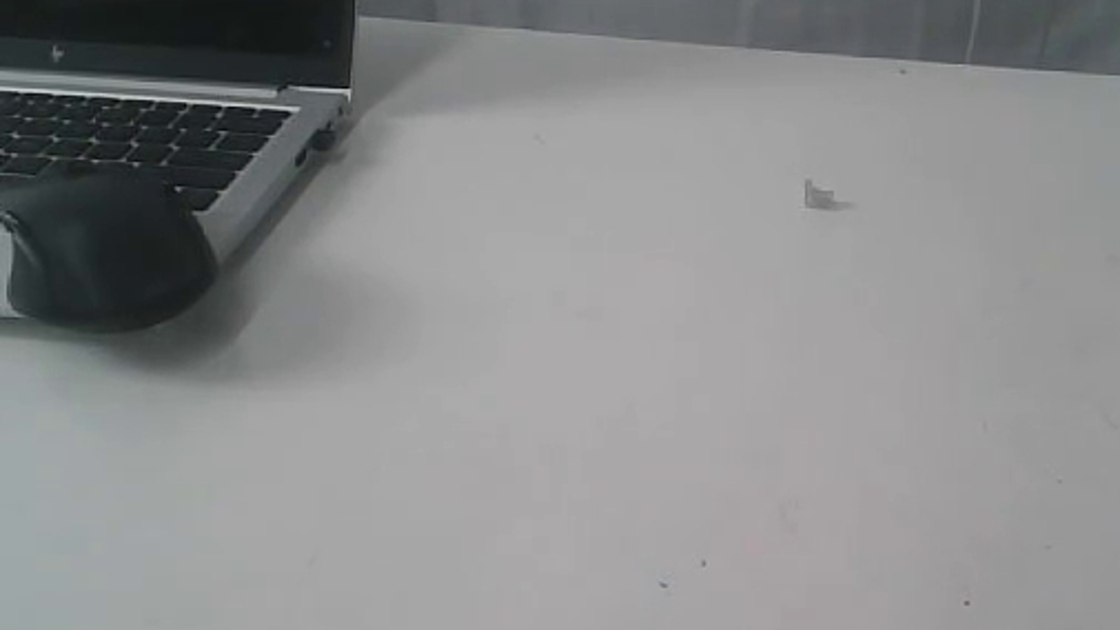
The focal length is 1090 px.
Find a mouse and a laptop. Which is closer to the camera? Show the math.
Mouse: at (100, 247), depth: about 36.6 cm
Laptop: at (158, 120), depth: about 49.4 cm
Depths: 36.6 < 49.4
Answer: mouse
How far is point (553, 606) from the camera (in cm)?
30.6
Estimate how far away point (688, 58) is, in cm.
65.9
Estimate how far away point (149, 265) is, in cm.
37.4
